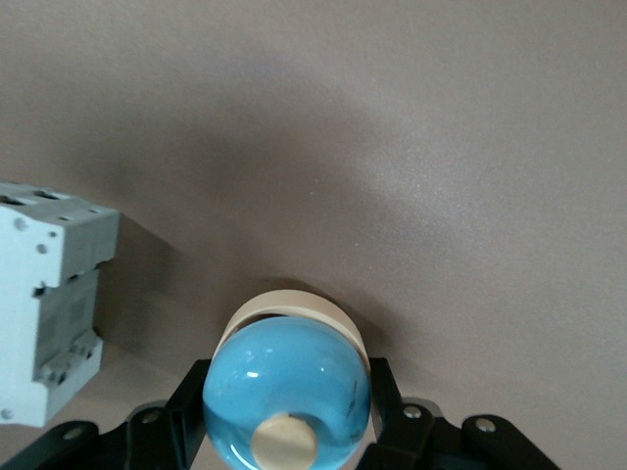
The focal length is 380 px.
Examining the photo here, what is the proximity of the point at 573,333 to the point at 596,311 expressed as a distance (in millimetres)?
13

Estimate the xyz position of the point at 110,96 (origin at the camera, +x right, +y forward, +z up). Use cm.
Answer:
(-7.7, 14.0, 5.2)

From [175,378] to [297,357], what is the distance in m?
0.07

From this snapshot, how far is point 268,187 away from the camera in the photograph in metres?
0.15

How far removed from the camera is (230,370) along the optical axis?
0.12 metres

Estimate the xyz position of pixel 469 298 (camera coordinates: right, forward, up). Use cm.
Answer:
(6.4, 15.8, -2.6)

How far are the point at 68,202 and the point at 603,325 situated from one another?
0.730 ft

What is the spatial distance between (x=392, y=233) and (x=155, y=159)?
0.318ft

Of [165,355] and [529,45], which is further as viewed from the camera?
[165,355]

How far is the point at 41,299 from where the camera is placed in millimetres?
122

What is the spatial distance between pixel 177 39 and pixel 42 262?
89 millimetres

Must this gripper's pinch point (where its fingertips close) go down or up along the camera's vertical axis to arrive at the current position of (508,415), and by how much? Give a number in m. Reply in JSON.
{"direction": "down", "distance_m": 0.021}

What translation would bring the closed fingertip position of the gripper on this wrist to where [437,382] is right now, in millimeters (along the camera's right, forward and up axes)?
(64, 2, -4)

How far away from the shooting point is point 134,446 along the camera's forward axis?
0.318ft

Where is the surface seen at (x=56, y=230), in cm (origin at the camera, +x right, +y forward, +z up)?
(-8.0, 11.7, 0.2)

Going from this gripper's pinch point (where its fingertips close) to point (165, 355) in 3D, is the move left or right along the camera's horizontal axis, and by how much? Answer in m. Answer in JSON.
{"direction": "left", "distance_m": 0.054}

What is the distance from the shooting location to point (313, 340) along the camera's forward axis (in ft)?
0.41

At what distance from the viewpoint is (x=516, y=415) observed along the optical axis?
0.17 meters

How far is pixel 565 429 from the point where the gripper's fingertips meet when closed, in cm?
12.8

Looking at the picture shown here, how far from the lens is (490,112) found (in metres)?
0.14

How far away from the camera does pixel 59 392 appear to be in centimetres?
13.6

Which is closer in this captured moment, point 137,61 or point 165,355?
point 137,61

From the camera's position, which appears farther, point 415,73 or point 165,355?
point 165,355

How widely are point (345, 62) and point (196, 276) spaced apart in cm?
10.1

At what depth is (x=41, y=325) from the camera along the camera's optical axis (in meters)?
0.12
